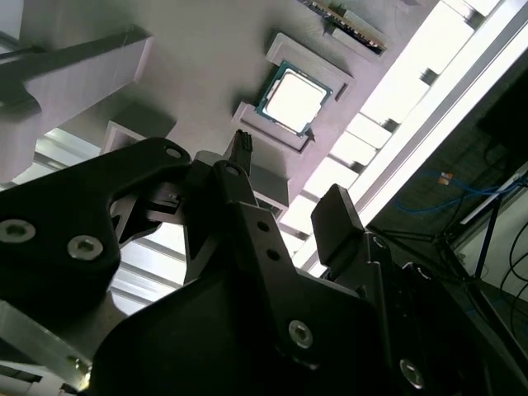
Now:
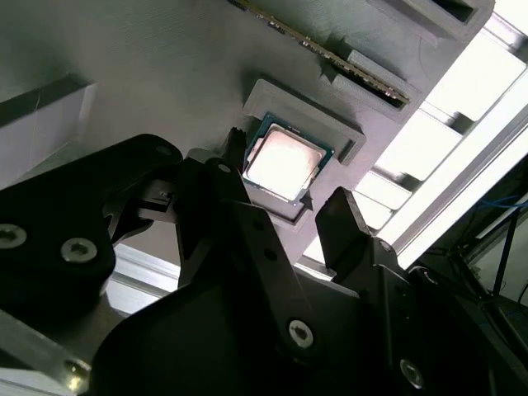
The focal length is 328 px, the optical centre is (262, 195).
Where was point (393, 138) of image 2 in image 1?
[377, 85]
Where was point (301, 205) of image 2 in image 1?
[306, 137]
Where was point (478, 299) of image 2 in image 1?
[462, 281]
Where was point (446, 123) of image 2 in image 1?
[417, 75]
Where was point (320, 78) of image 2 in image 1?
[323, 36]
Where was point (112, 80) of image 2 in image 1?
[167, 33]
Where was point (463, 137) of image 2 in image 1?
[429, 87]
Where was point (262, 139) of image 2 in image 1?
[279, 81]
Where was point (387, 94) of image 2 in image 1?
[371, 43]
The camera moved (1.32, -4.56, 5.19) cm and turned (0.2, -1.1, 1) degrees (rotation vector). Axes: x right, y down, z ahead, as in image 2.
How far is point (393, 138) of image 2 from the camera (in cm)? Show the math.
Same point in image 1: (377, 85)
Lens distortion: small
Corrected for the turn = (377, 85) rotated by (-0.2, 1.1, -1) degrees = (382, 83)
Shift in y = 83 - 138 = -55 px
Pixels from centre = 83 - 195 = -112 px
Depth = (focal length * move down - pixels from centre * move ahead) / shift = (328 * (-4.56) - (-112) * 5.19) / (-55) = (-1495.68 - (-581.28)) / (-55) = -914.4 / (-55) = 16.6 cm
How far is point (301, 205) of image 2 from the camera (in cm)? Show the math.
Same point in image 1: (306, 137)
Lens distortion: small
Corrected for the turn = (306, 137) rotated by (-0.2, 1.1, -1) degrees = (311, 137)
Shift in y = 137 - 205 = -68 px
Pixels from centre = 137 - 195 = -58 px
Depth = (focal length * move down - pixels from centre * move ahead) / shift = (328 * (-4.56) - (-58) * 5.19) / (-68) = (-1495.68 - (-301.02)) / (-68) = -1194.66 / (-68) = 17.6 cm
